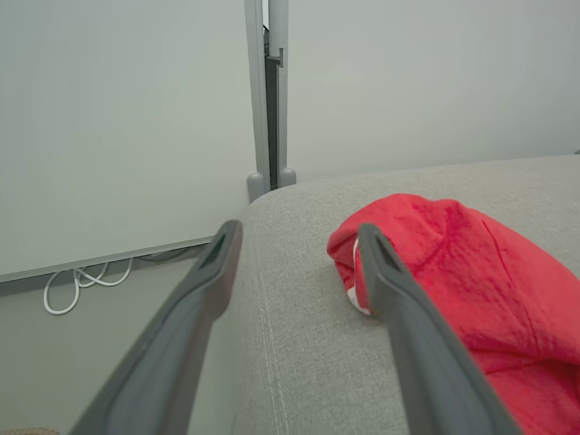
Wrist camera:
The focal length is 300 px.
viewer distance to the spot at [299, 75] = 0.594 m
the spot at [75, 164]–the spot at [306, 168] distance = 0.478 m
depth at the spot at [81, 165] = 0.577 m
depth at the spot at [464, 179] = 0.423 m
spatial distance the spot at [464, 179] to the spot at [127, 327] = 0.708 m
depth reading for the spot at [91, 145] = 0.562 m
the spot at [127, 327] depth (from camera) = 0.641 m
